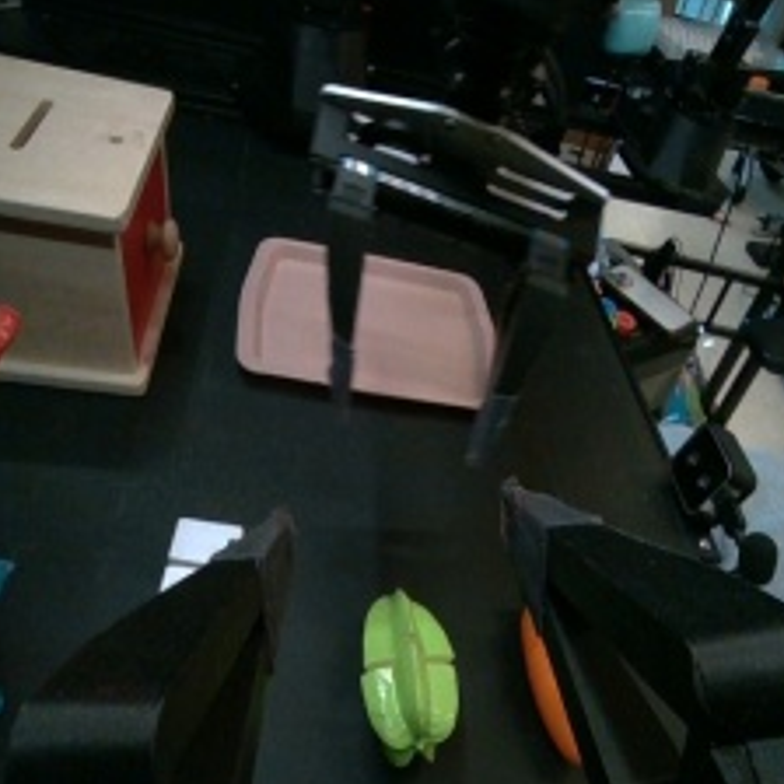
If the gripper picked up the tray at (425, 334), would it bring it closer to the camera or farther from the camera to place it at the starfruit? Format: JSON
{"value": "closer"}

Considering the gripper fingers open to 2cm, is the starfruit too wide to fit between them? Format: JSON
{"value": true}

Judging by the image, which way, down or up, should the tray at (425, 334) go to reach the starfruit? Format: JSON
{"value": "down"}

